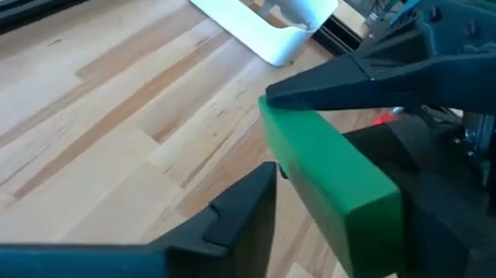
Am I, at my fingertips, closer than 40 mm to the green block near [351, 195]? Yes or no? Yes.
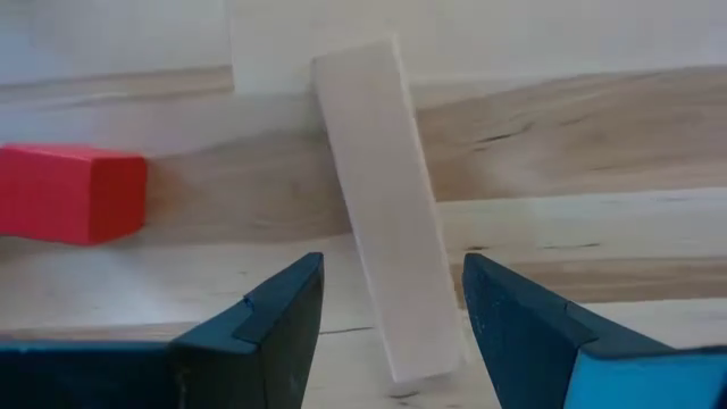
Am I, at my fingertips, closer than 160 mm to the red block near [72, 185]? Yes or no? Yes.
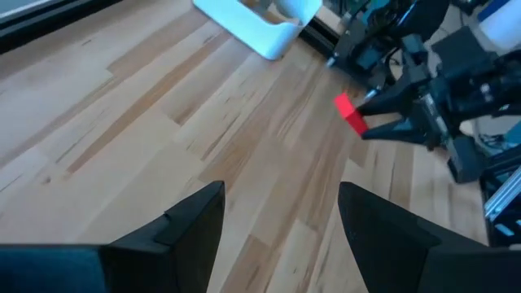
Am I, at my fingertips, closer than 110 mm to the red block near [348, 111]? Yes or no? No.
